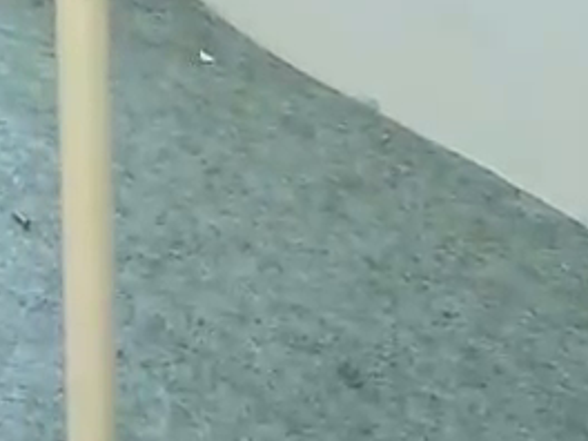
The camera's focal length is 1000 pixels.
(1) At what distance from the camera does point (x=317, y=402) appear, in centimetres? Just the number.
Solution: 28.6
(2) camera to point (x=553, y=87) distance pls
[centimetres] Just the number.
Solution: 43.9
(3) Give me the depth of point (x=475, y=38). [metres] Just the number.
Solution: 0.454
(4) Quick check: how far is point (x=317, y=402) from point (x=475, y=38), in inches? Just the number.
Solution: 8.8
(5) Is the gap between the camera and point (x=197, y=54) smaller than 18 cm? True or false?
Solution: false
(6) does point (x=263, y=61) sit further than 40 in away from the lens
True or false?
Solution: false
